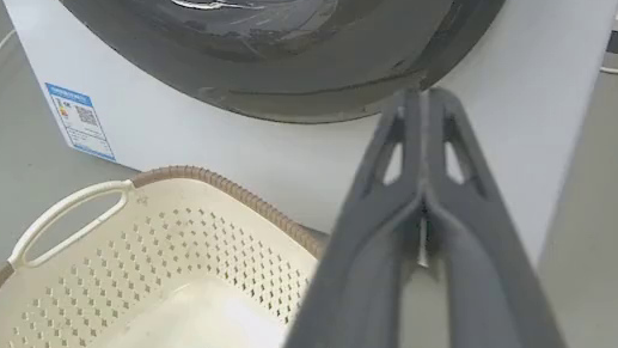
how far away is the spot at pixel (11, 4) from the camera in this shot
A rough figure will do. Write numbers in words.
sixty-seven centimetres

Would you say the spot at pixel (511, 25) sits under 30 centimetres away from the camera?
no

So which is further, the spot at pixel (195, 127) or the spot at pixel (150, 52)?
the spot at pixel (195, 127)

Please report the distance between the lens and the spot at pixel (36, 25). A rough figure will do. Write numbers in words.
sixty-eight centimetres

